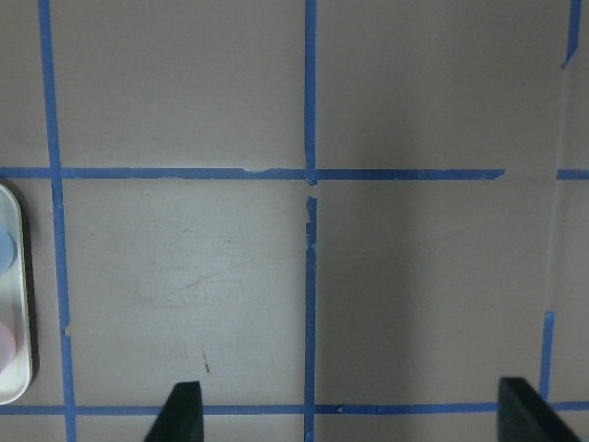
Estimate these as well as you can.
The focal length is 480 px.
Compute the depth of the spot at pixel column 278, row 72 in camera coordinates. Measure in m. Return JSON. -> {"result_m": 0.443}
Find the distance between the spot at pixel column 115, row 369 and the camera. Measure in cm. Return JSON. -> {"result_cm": 49.0}
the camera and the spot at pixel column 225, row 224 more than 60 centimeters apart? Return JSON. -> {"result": false}
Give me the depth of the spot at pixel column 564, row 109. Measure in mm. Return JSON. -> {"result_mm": 446}
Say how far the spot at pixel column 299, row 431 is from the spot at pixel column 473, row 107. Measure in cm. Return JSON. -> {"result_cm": 36.5}
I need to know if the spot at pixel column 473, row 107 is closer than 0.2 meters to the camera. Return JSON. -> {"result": false}
